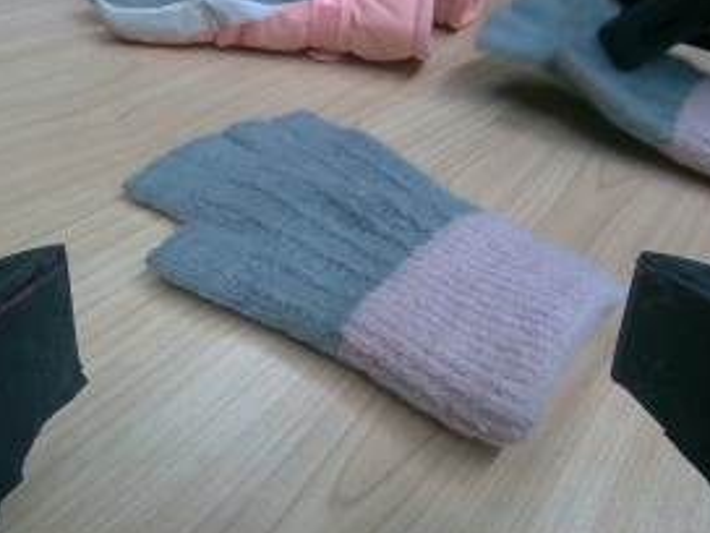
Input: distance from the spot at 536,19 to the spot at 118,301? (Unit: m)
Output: The distance is about 0.249 metres.
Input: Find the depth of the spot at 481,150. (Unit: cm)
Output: It's roughly 26.6 centimetres from the lens.
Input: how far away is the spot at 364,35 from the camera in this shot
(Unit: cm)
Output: It's roughly 29.8 centimetres from the lens.
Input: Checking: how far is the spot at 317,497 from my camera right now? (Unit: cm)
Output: It's 13.0 centimetres away.
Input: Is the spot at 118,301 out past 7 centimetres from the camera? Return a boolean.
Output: True
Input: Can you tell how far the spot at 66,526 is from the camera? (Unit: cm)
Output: 11.5 centimetres or so.
